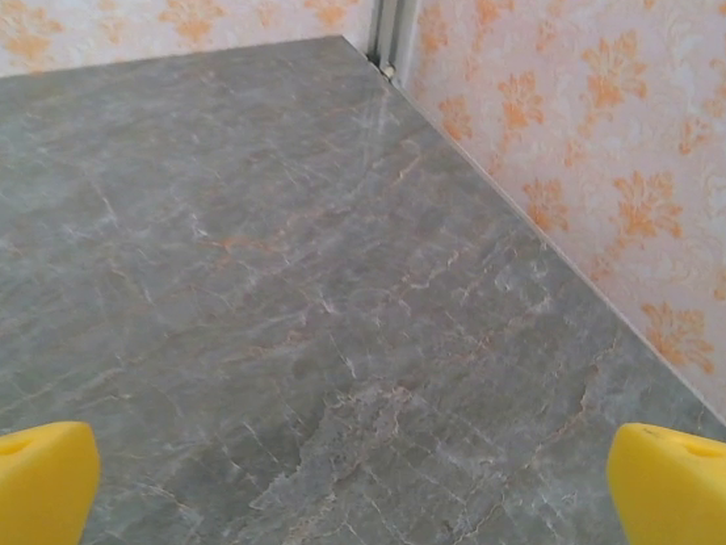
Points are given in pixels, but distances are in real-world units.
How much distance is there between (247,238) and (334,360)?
107 mm

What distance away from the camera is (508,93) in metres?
0.443

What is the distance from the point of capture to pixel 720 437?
28.2cm

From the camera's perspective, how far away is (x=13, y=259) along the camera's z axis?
30.3 centimetres

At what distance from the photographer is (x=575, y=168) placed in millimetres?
399

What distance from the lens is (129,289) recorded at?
11.80 inches

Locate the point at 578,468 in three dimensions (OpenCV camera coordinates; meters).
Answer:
(0.108, 0.098, 0.261)

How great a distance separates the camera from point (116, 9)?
1.428ft

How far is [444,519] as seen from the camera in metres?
0.238

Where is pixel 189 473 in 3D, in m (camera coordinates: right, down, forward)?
(-0.080, 0.092, 0.237)

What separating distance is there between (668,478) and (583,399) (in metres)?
0.224

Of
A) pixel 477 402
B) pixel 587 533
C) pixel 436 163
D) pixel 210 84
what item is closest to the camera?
pixel 587 533

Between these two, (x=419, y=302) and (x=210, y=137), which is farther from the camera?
(x=210, y=137)

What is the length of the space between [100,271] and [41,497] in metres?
0.255

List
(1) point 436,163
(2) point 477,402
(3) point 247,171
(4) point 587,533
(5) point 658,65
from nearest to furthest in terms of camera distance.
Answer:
(4) point 587,533
(2) point 477,402
(5) point 658,65
(3) point 247,171
(1) point 436,163

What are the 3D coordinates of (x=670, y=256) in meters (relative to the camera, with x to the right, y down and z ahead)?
(0.207, -0.011, 0.347)

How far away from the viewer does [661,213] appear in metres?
0.344

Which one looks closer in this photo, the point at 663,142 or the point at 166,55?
the point at 663,142

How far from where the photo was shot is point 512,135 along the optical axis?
45.2 cm

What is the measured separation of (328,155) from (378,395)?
21.0cm

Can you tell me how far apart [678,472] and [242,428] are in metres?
0.211

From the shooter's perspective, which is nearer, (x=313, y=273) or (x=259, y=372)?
(x=259, y=372)

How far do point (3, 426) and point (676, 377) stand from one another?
0.360 meters
